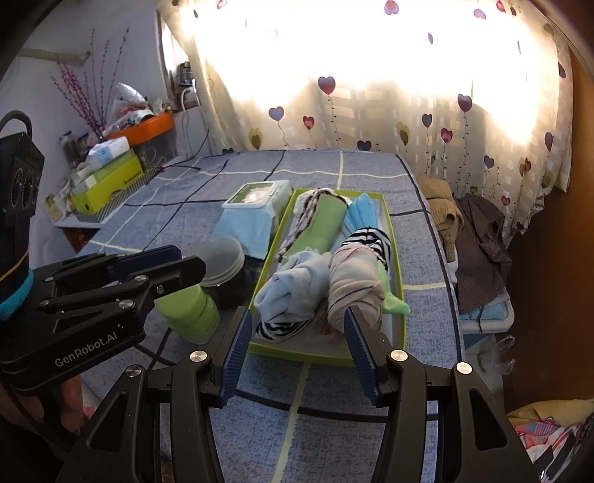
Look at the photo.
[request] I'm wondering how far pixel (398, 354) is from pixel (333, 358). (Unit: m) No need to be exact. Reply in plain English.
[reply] The 3D distance between pixel (333, 358) and pixel (398, 354) comes to 0.12 metres.
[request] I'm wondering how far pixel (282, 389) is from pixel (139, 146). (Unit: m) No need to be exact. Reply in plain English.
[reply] The 3D distance between pixel (139, 146) and pixel (282, 389) comes to 0.92 metres.
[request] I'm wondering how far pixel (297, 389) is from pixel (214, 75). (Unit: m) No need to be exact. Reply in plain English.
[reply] The 3D distance between pixel (214, 75) and pixel (297, 389) comes to 0.83 metres.
